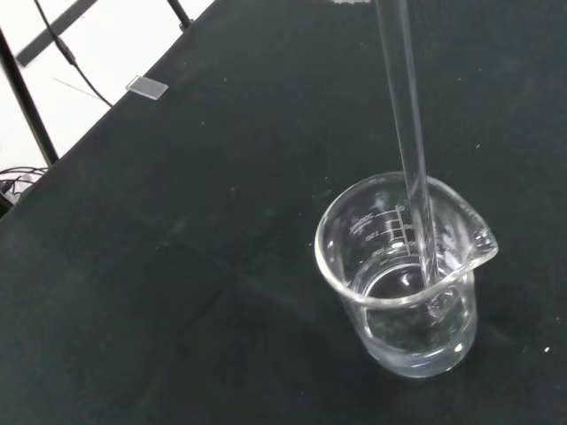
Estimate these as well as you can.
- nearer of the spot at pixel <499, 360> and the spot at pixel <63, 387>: the spot at pixel <499, 360>
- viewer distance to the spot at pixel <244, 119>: 45.2 cm
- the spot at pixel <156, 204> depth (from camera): 42.8 cm
